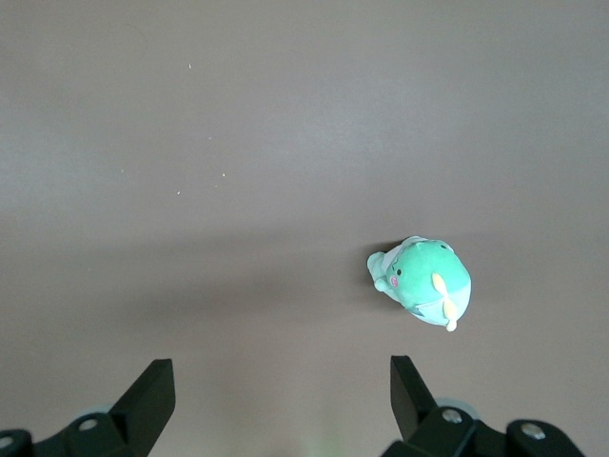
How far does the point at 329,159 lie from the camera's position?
1.986 feet

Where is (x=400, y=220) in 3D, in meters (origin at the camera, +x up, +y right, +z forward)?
(0.016, 0.158, 0.623)

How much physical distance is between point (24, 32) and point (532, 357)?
1.011 meters

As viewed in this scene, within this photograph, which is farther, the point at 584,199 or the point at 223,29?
the point at 584,199

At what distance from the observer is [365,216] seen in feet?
2.036

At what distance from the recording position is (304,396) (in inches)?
26.45

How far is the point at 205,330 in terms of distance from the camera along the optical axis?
0.647m

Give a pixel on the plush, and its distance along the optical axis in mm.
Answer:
(422, 280), 456 mm

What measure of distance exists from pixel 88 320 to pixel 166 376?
23.79 inches

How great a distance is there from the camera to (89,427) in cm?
10.4

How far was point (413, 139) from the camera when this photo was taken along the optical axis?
0.602 m

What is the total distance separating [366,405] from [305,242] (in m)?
0.327

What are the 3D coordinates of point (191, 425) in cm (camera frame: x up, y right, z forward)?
(-36.1, -21.3, 67.6)

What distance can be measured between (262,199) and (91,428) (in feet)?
1.713

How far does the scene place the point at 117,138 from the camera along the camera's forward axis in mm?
594

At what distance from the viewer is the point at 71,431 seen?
106mm

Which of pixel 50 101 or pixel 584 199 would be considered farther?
pixel 584 199

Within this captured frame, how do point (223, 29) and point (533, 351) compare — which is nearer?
point (223, 29)
